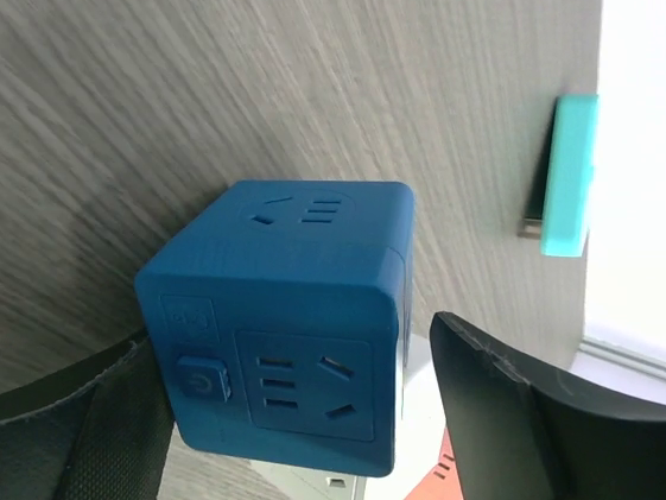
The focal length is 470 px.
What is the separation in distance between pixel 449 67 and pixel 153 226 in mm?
180

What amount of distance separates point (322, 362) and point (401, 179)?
0.151m

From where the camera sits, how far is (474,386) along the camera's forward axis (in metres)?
0.109

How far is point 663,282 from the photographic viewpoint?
692 millimetres

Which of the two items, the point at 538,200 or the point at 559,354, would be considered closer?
the point at 538,200

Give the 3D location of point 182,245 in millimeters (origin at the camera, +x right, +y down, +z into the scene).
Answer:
(-36, -1, 111)

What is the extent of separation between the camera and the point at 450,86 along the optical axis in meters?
0.250

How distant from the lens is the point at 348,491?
0.155 metres

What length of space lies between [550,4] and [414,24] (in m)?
0.181

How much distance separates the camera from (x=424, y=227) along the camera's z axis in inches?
10.53

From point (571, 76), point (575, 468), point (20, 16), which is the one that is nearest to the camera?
point (575, 468)

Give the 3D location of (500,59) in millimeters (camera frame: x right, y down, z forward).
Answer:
(103, -117, 291)

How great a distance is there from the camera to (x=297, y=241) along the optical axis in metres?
0.109

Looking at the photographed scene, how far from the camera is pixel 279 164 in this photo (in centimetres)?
16.8

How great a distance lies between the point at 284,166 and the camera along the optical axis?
17.0 cm

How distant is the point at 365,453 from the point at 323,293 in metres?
0.046

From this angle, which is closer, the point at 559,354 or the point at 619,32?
the point at 619,32

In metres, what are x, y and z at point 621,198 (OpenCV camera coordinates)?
(0.375, -0.066, 0.609)

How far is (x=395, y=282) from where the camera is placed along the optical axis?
97 mm

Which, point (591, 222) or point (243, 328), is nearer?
point (243, 328)

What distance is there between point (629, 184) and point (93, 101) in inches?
25.15

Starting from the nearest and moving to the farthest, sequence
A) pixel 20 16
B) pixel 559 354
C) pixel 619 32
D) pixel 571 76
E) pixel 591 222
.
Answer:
pixel 20 16 → pixel 571 76 → pixel 619 32 → pixel 591 222 → pixel 559 354

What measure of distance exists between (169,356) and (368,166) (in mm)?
131
